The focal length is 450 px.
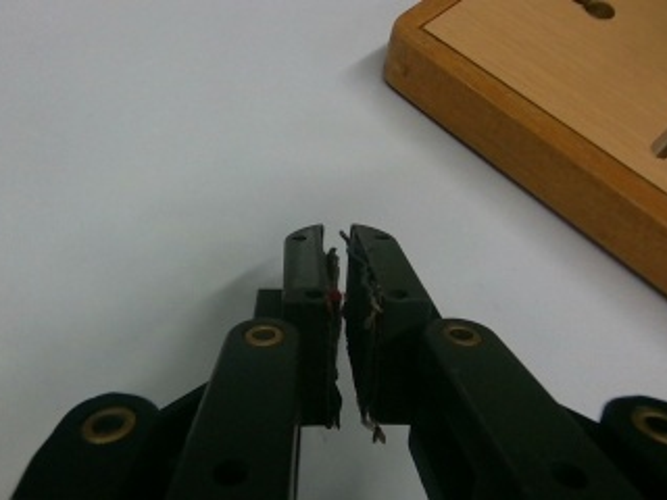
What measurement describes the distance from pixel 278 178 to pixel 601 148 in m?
0.09

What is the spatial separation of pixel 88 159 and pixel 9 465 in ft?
0.29

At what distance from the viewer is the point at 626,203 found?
0.13 metres

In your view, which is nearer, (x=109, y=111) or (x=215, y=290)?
(x=215, y=290)

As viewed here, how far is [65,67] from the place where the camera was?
156mm

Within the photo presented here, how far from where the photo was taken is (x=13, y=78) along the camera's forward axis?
0.495 ft

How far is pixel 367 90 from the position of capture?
0.535 ft

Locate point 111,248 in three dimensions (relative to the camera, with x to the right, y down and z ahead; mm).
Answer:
(-63, 0, 124)

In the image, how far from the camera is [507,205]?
14.5 centimetres

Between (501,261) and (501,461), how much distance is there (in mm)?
96

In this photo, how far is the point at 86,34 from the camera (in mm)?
165

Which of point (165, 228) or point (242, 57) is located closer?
point (165, 228)

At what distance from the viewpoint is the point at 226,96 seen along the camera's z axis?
0.16m

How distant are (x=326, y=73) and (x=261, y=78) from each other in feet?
0.08

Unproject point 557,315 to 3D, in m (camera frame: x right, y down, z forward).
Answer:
(0.061, 0.018, 0.129)

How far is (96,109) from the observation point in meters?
0.15
